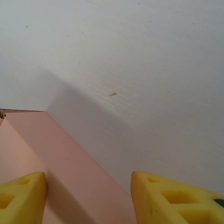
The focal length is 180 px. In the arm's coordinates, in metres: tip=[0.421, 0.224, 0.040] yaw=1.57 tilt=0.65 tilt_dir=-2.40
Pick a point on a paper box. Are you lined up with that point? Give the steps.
Paper box: at (52, 178)
Spot straight below the gripper: (88, 180)
Offset right in the picture: about -0.012 m
Offset up in the picture: about 0.004 m
Picture right, in the arm's axes = (cos(yaw), sin(yaw)) = (cos(1.57), sin(1.57)) = (0.001, 1.000)
Picture up, in the arm's axes = (-sin(yaw), cos(yaw)) = (-1.000, 0.001)
Move = offset right * picture right + offset up * picture up = -0.012 * (0.001, 1.000) + 0.004 * (-1.000, 0.001) = (-0.004, -0.012) m
Goal = tip + move = (0.421, 0.224) + (-0.004, -0.012) = (0.417, 0.212) m
Length of the move = sqrt((-0.004)^2 + (-0.012)^2) = 0.013 m
Lined up (within 0.02 m)? 0.013 < 0.02, so yes
